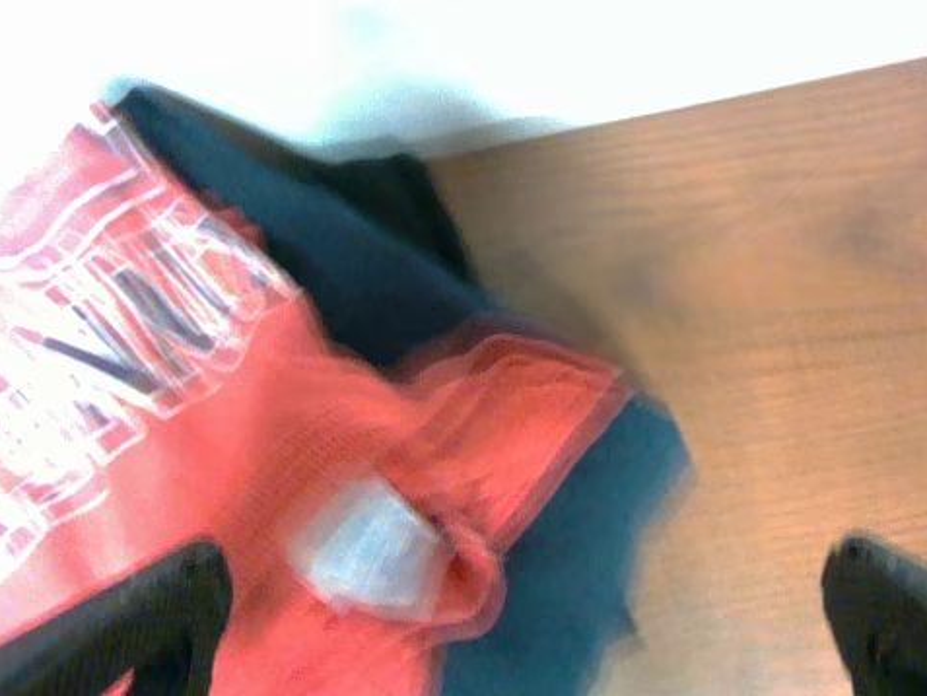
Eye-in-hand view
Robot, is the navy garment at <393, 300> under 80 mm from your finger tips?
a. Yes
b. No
b
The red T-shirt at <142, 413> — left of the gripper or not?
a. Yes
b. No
a
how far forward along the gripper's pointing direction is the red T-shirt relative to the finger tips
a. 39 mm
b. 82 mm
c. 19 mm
b
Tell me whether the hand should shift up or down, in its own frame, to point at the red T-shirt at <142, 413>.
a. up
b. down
b
